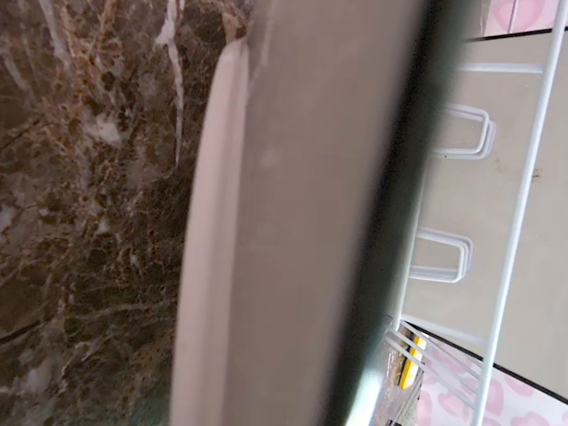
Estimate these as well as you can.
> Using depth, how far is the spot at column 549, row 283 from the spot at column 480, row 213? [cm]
6.1cm.
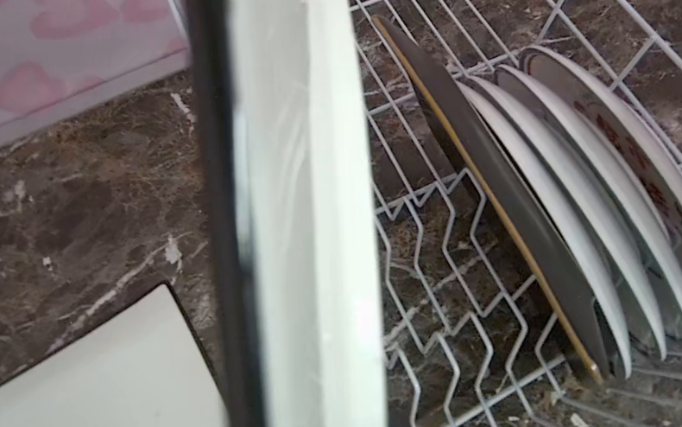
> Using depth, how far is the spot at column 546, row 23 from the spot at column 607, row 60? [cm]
7.5cm.
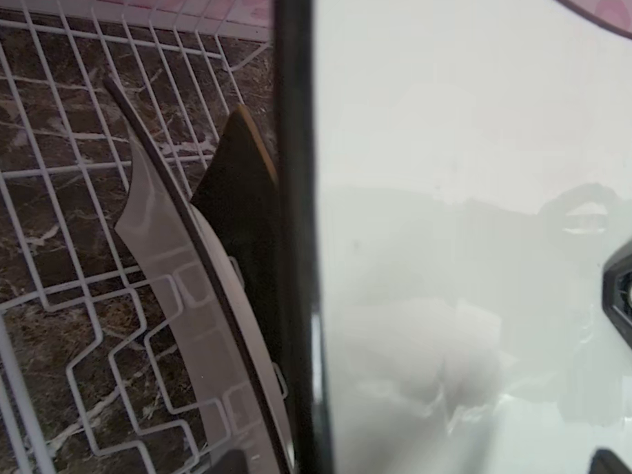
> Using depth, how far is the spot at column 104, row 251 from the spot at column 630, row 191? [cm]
37.1cm.
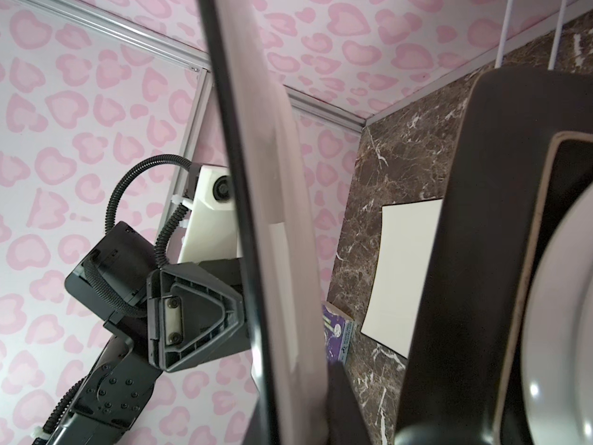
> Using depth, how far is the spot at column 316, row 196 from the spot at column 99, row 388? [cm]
60.0cm.
